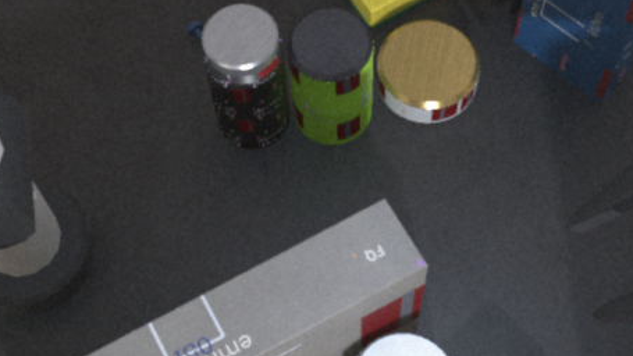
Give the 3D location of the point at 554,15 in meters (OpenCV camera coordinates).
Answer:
(0.190, -0.130, 0.960)

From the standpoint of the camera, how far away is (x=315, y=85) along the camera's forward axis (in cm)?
90.4

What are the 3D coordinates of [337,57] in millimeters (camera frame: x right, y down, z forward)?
(16, -91, 898)

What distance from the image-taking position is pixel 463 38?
100.0cm

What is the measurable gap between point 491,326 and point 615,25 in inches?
9.80

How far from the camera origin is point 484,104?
3.327 feet

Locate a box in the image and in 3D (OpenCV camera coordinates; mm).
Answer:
(585,11), at (206, -128, 924)

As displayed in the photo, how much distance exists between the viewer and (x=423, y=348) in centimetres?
80.4

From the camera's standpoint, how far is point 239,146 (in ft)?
3.270

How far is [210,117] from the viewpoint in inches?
40.04

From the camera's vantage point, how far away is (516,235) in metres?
0.967

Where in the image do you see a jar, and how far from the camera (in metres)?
[246,75], 0.883 metres

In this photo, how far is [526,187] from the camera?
0.983 metres
